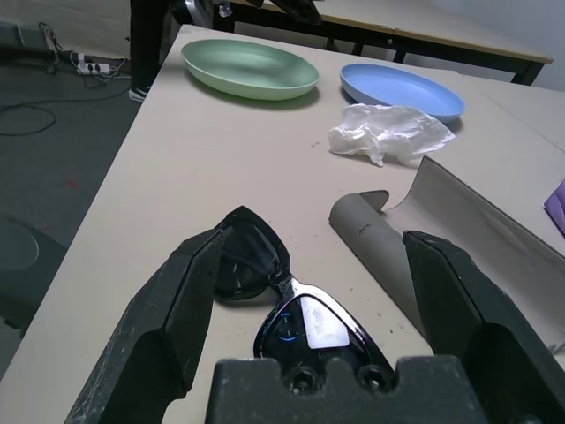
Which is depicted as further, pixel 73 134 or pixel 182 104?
pixel 73 134

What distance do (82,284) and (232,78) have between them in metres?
0.361

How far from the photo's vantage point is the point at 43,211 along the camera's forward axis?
108.9cm

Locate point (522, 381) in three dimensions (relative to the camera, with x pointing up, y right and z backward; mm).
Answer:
(-33, 48, -68)

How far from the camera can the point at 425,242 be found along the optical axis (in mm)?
109

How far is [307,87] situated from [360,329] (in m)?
0.346

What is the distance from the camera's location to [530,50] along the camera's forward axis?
4.118ft

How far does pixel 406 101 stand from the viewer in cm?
52.9

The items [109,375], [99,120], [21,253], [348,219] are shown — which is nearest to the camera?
[109,375]

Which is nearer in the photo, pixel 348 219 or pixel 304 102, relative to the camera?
pixel 348 219

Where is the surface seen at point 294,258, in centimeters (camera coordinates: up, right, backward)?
(-3.2, 1.2, -23.8)

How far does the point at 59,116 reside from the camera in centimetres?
154.9

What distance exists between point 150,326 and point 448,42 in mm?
1355

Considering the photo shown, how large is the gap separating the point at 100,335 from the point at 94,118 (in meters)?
1.673

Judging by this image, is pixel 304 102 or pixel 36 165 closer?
pixel 304 102

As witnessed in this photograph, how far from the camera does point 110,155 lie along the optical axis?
1395 mm

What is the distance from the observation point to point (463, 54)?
1.186 metres

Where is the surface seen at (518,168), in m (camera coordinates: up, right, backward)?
(0.054, 0.301, -0.431)

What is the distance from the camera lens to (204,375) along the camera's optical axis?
0.546ft

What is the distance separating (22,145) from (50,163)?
6.80 inches

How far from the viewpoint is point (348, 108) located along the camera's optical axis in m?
0.352

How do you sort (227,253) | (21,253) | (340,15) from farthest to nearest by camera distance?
1. (340,15)
2. (21,253)
3. (227,253)

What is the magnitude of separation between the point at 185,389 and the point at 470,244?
0.249 m
